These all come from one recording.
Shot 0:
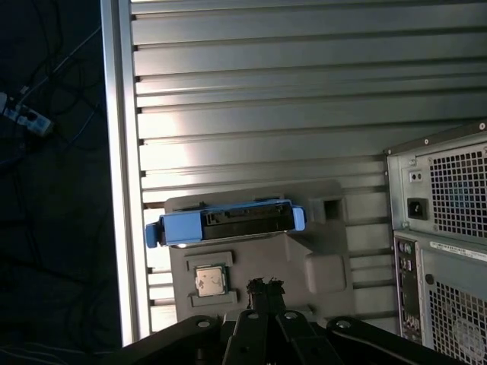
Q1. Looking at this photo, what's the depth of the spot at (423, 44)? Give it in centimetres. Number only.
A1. 38

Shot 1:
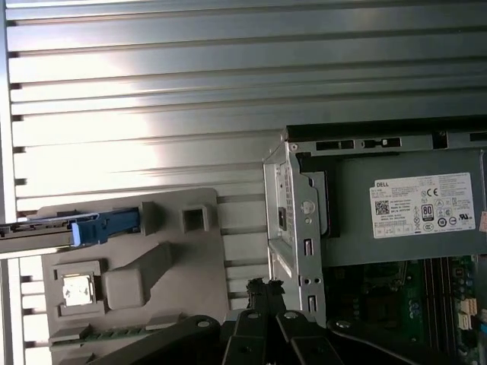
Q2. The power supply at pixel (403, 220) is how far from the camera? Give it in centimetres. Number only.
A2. 22

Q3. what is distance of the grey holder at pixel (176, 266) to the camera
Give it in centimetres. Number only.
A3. 36

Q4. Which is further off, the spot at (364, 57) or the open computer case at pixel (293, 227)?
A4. spot at (364, 57)

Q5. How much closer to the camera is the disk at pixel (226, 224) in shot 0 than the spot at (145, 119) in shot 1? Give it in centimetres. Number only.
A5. 15

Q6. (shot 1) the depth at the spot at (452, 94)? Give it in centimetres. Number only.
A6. 38

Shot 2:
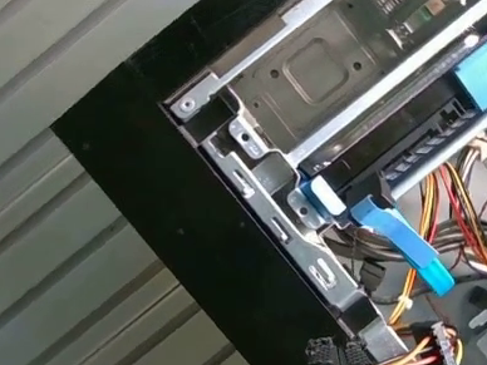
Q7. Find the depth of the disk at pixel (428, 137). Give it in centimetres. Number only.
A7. 20

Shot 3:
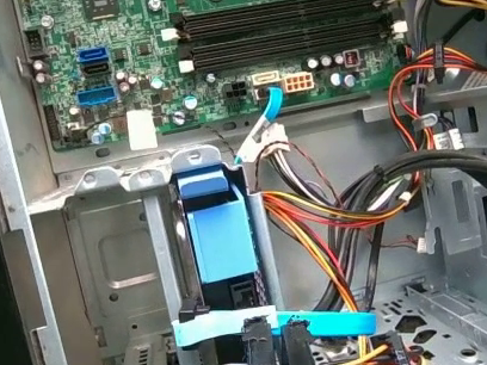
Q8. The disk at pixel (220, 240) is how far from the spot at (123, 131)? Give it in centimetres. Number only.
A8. 15

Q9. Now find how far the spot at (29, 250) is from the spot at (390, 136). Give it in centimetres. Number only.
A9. 27

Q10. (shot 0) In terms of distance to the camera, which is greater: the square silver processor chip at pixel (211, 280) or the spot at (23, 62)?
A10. spot at (23, 62)

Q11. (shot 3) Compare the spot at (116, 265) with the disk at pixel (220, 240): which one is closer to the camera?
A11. disk at pixel (220, 240)

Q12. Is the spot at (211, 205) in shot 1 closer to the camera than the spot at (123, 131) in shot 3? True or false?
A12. false

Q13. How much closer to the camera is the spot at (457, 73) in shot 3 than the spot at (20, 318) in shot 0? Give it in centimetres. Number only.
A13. 83

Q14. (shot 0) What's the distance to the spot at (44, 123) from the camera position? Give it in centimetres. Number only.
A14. 114

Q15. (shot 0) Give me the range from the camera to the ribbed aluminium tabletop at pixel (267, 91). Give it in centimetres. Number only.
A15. 38

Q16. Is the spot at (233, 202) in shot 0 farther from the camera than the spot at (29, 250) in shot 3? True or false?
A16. true

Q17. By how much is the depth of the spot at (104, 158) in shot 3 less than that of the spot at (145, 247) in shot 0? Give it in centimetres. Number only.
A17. 6

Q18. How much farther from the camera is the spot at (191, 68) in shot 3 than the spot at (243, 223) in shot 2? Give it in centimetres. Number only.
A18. 10

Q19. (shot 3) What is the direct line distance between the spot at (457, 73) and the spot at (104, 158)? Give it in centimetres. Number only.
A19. 24

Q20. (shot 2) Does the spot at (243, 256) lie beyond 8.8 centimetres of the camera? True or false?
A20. true

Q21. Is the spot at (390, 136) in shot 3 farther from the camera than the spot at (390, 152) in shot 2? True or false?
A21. true

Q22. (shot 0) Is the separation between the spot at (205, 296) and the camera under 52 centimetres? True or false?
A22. true

